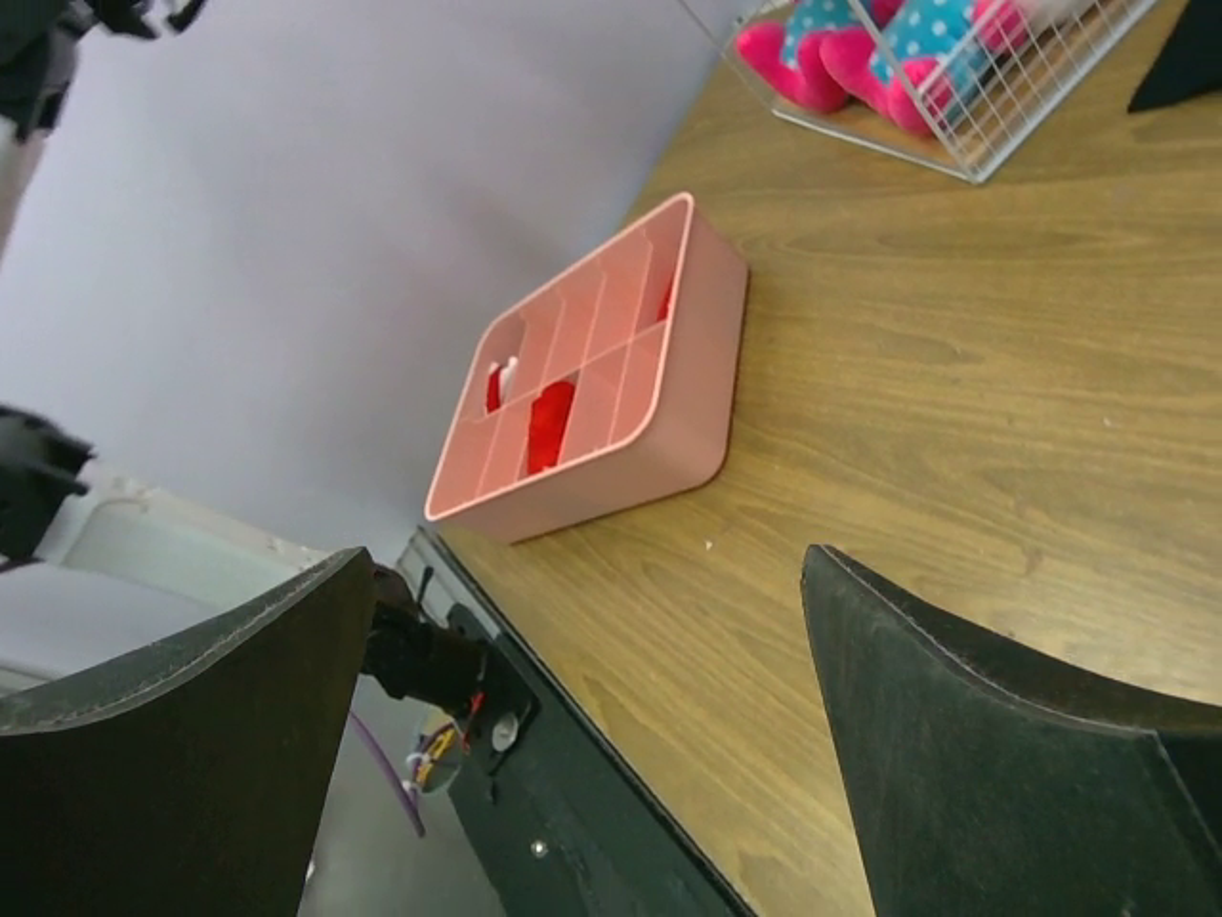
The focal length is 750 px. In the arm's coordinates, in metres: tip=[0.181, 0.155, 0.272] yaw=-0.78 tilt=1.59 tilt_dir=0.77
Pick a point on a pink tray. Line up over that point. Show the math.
Pink tray: pixel (646, 434)
Where the gripper would land: (1090, 824)
Offset right in the picture ≈ -0.147 m
Offset up in the picture ≈ 0.255 m
Picture right, in the arm's axes = (cos(yaw), sin(yaw)) = (cos(-0.78), sin(-0.78)) = (0.711, -0.703)
Picture up, in the arm's axes = (-sin(yaw), cos(yaw)) = (0.703, 0.711)
Move = offset right × picture right + offset up × picture up = -0.147 × (0.711, -0.703) + 0.255 × (0.703, 0.711) = (0.075, 0.285) m
Target = tip + move = (0.181, 0.155) + (0.075, 0.285) = (0.256, 0.440) m
Length of the move = √(0.075² + 0.285²) = 0.295 m
Already lined up (within 0.02 m)? 0.295 ≥ 0.02, so no
